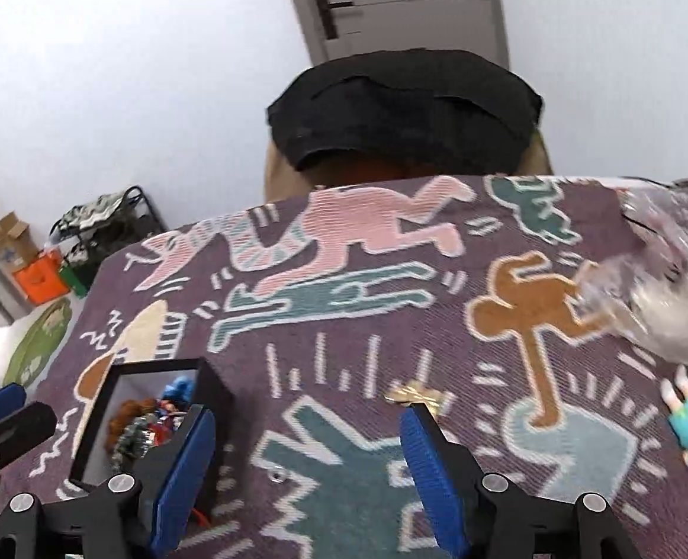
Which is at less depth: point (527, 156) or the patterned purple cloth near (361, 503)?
the patterned purple cloth near (361, 503)
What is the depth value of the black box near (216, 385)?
10.2 in
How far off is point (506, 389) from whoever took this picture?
9.8 in
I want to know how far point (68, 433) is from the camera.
11.0 in
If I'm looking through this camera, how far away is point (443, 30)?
50.0 in
